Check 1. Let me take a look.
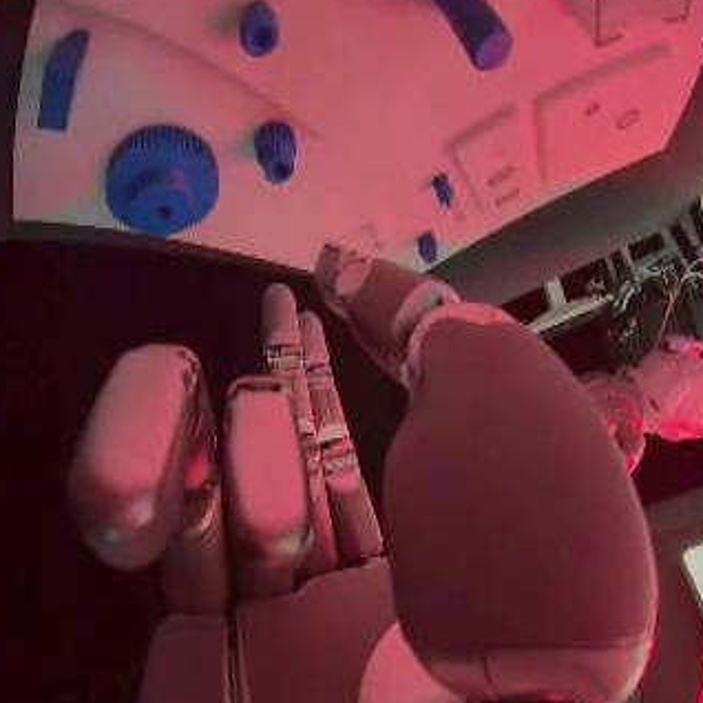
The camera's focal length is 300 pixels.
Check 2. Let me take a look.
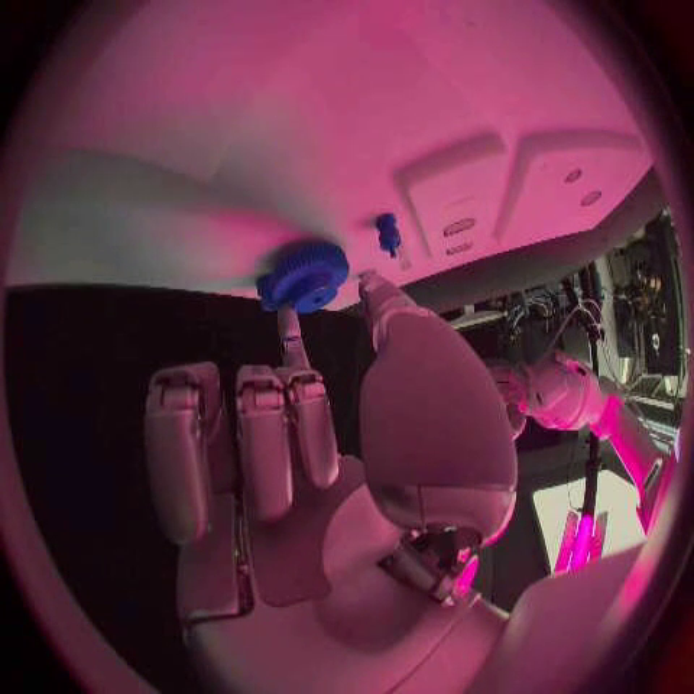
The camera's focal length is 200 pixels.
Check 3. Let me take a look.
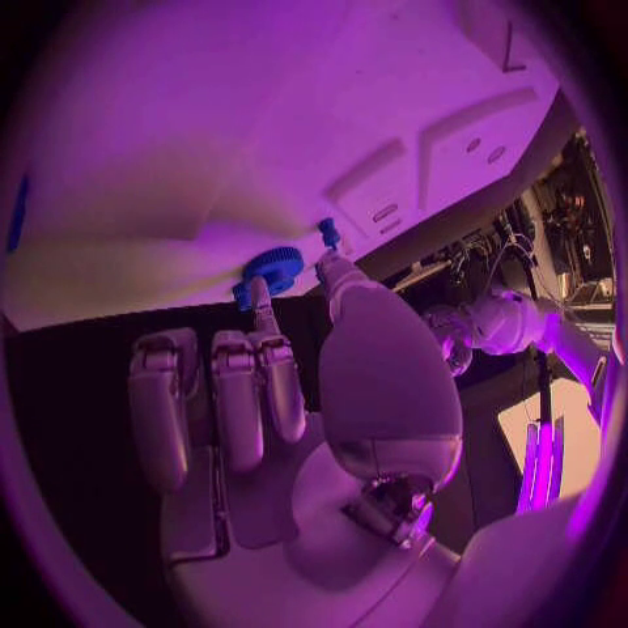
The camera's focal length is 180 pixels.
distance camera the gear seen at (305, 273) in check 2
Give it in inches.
5.2 in
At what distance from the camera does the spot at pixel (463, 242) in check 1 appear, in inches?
12.9 in
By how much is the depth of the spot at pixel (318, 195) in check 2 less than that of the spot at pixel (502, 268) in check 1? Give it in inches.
14.3 in
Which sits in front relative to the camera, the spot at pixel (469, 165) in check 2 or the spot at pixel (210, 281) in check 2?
the spot at pixel (469, 165) in check 2
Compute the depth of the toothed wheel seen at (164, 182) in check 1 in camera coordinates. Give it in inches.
4.7 in
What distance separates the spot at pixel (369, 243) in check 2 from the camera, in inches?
5.5 in
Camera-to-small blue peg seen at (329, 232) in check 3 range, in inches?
5.2 in
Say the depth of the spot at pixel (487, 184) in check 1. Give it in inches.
8.7 in
